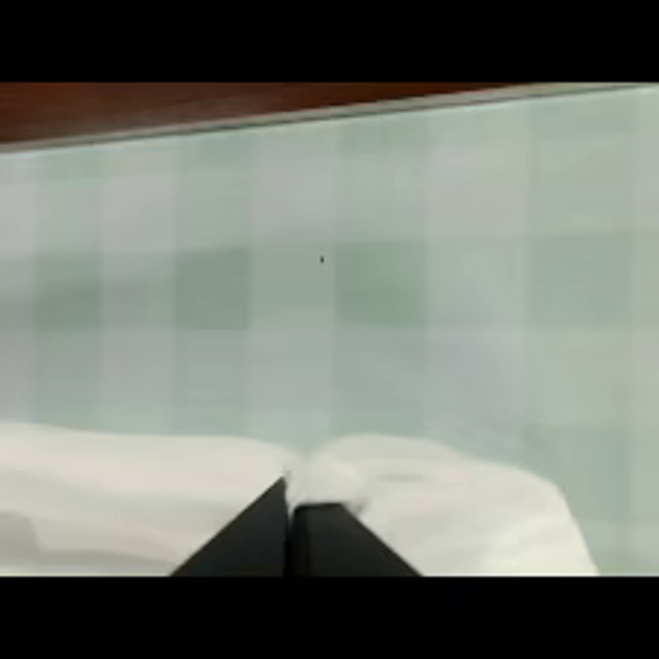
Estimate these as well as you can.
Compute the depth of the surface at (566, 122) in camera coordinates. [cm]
26.9 cm
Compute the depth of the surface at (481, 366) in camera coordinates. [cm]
27.8 cm
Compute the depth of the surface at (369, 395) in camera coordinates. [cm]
29.2 cm
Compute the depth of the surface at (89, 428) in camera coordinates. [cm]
33.5 cm
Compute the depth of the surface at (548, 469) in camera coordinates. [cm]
27.0 cm
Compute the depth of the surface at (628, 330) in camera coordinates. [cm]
26.3 cm
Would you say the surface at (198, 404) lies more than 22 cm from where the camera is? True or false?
True
